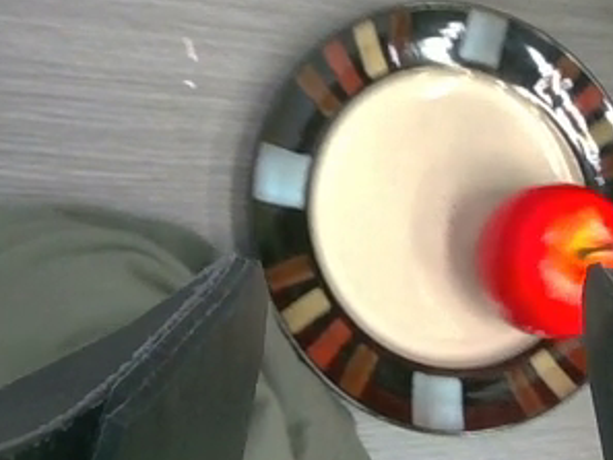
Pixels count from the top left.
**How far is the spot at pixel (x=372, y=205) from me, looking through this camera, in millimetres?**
~414 mm

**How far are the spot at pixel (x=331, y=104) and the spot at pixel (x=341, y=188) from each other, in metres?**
~0.043 m

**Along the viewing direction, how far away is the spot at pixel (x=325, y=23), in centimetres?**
~43.0 cm

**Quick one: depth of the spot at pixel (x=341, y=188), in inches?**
~16.1 in

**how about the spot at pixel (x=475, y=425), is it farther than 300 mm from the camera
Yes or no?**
yes

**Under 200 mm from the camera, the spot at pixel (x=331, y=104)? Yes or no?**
no

